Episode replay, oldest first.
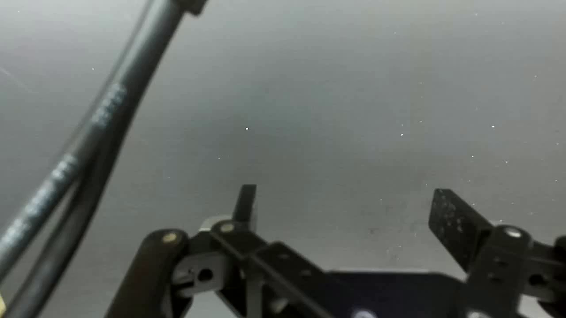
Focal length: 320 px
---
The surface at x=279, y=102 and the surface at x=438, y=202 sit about 27.0 centimetres from each other.
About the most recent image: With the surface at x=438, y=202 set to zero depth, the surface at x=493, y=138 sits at 27.6 centimetres.
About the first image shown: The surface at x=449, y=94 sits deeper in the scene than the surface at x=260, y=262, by 31.8 centimetres.
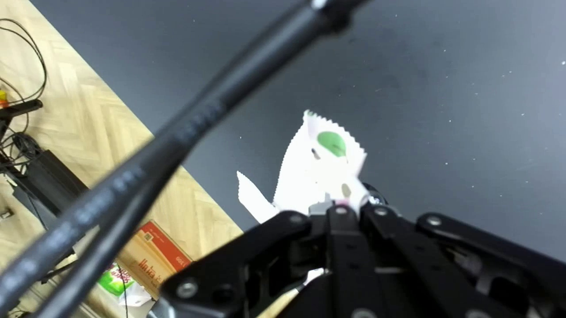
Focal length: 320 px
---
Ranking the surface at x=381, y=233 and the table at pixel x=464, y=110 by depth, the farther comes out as the table at pixel x=464, y=110.
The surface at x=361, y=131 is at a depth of 43.0 centimetres.
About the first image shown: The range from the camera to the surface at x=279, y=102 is 39.8 centimetres.
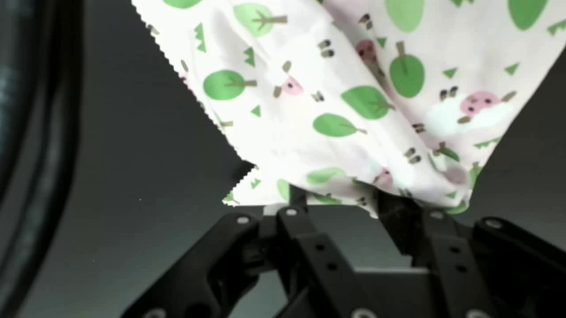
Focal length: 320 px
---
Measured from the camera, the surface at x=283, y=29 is 12.0 centimetres away.
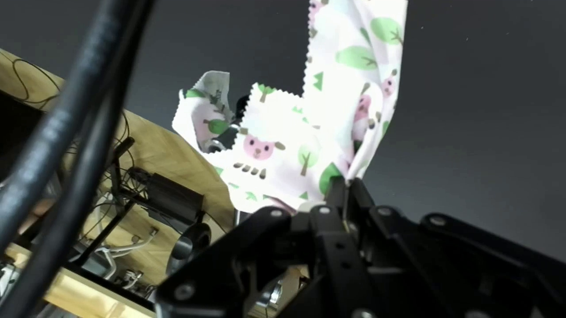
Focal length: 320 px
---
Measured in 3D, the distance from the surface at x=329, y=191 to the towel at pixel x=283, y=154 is 3.1 centimetres.
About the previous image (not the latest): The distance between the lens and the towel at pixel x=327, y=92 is 12.4 centimetres.
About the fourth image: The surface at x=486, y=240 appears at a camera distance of 10.9 centimetres.
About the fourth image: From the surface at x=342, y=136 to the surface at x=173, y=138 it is 189.0 centimetres.
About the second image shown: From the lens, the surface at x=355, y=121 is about 42.6 centimetres away.
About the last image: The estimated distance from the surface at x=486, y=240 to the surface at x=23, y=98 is 277.1 centimetres.
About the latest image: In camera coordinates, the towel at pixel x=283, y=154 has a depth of 16.6 centimetres.
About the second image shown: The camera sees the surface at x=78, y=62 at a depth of 154.9 centimetres.
